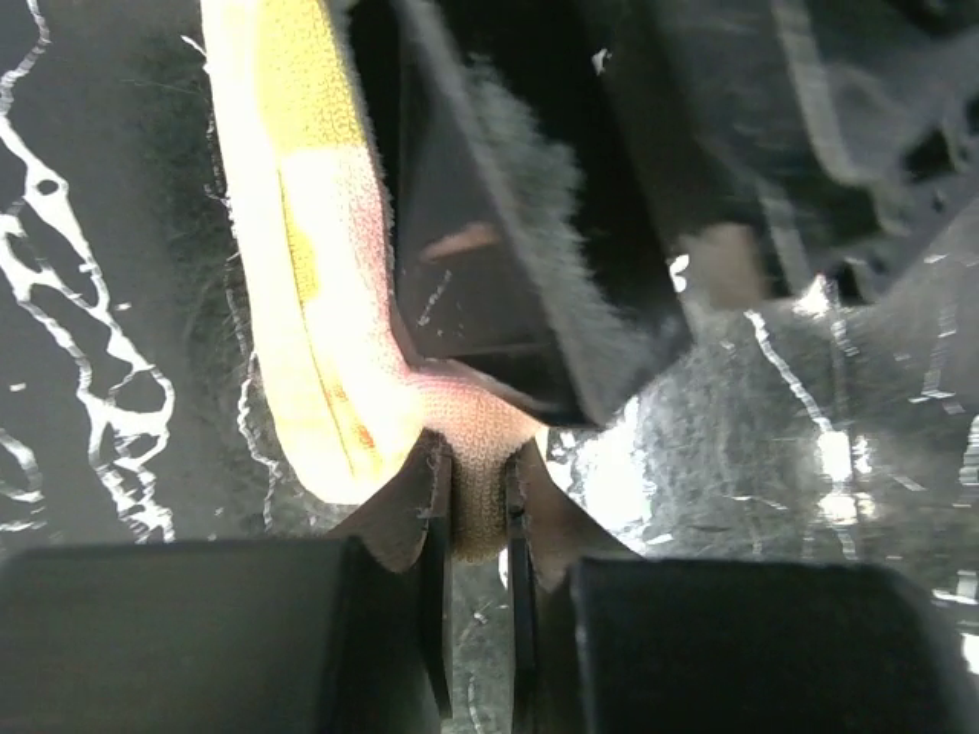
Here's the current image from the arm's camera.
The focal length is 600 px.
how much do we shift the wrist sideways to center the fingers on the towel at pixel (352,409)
In the left-right direction, the towel at pixel (352,409) is displaced from the claw by 3.2 cm to the left.
